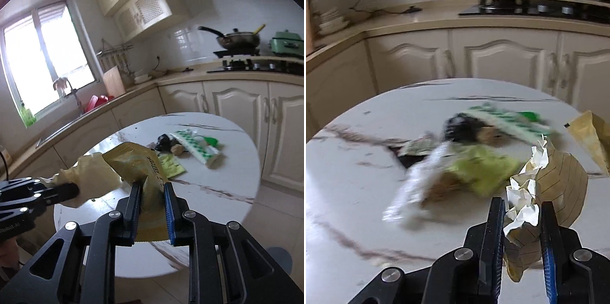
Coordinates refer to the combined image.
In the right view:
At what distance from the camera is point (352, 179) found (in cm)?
39.1

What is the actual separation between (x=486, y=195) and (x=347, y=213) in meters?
0.207

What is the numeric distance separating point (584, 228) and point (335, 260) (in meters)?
0.321

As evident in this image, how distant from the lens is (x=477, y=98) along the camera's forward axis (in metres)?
0.532

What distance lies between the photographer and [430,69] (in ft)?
3.385

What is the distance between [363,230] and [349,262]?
0.050m

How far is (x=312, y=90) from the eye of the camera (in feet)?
2.486

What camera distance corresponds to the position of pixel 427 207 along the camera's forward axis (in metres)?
0.327

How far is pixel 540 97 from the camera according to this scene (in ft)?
1.658

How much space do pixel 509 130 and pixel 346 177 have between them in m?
0.292

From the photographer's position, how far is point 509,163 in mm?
347

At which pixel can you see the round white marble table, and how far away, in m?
[324, 225], 0.324 m

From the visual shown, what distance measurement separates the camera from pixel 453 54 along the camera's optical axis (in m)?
0.960

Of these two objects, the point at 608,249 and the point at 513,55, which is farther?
the point at 513,55

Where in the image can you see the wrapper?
[602, 134]

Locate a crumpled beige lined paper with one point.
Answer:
(559,182)

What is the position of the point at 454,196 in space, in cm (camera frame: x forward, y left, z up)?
(33.5, 0.6, -6.0)

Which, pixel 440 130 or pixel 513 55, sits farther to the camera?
pixel 513 55

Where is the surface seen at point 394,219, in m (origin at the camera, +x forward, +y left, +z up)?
(0.318, 0.088, -0.088)

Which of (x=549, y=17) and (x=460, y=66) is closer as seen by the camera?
(x=549, y=17)
